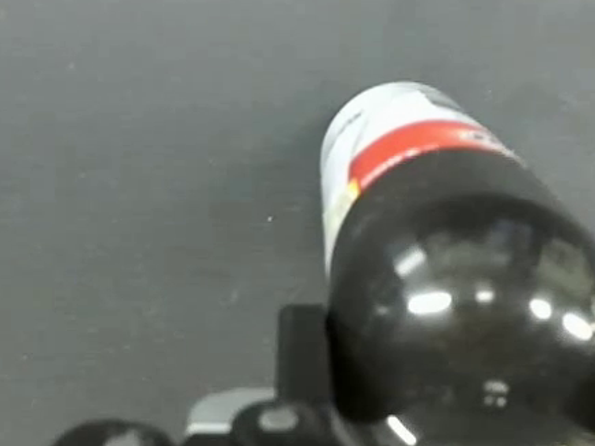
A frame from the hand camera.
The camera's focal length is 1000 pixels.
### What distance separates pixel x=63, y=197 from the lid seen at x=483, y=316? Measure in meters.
0.221

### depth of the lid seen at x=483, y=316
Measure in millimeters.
150

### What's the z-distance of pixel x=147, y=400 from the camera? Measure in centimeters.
36.0

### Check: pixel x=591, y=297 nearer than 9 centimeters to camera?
no

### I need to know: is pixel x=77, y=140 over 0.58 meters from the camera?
no

